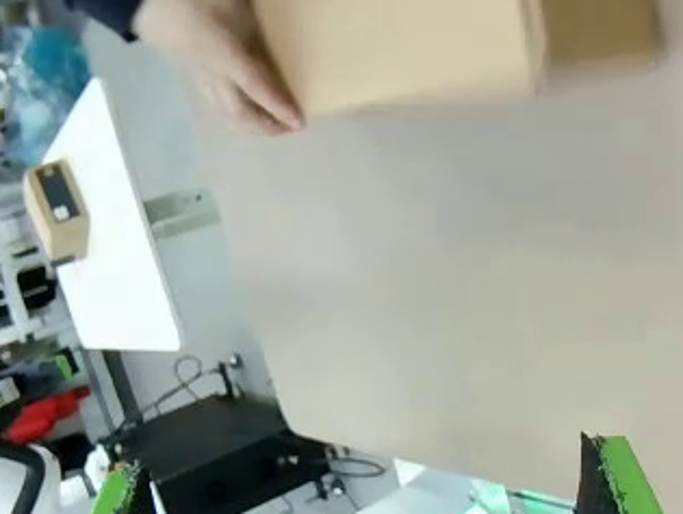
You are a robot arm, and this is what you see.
Q1. Along the viewing direction, how far away is the spot at (285, 480)?
A1. ~9.0 ft

Q2. Give me the range from the camera to the spot at (673, 302).
A2. ~1.5 ft

Q3. What's the straight distance from the spot at (109, 322) over to the spot at (63, 107)?
A3. ~6.3 ft

Q4. camera to the spot at (517, 263) distance pls
A4. ~1.9 ft

Q5. Check whether the distance from the camera to the spot at (63, 107) exceeds 5 ft.
A5. Yes

Q6. Out of the spot at (239, 460) and the spot at (649, 280), which one is the farther away?
A6. The spot at (239, 460)

Q7. From where this photo was taken, how far away is the spot at (109, 322)?
A7. ~6.3 ft

Q8. Between the spot at (649, 280) and the spot at (517, 263), how far is it?
A8. ~0.4 ft

